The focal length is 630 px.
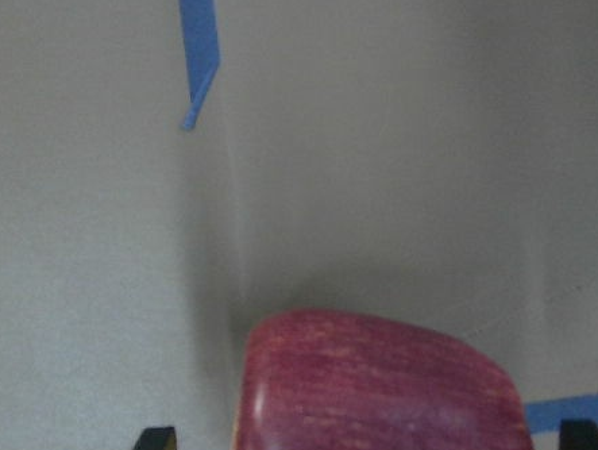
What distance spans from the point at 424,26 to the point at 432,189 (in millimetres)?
49

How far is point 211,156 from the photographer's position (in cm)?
18.4

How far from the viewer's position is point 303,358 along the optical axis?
14.9 centimetres

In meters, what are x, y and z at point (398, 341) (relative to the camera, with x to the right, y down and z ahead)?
(0.025, 0.029, 0.156)

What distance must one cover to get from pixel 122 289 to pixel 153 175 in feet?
0.114

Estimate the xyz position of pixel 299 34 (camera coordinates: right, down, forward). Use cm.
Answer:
(0.0, -5.6, 18.3)

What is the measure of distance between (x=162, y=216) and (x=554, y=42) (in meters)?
0.128

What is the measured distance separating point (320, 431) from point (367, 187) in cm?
7.5

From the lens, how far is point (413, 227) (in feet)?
0.616

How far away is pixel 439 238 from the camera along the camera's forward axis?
0.617 feet

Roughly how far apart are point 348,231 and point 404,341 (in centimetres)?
4.2

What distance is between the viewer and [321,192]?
7.33 inches

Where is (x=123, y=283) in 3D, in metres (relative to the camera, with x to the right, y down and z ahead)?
(-0.051, 0.017, 0.186)

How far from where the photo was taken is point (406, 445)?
139mm

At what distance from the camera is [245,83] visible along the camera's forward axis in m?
0.184

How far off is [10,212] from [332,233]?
94 mm

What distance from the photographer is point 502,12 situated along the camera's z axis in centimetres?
18.5

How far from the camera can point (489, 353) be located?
19.1cm
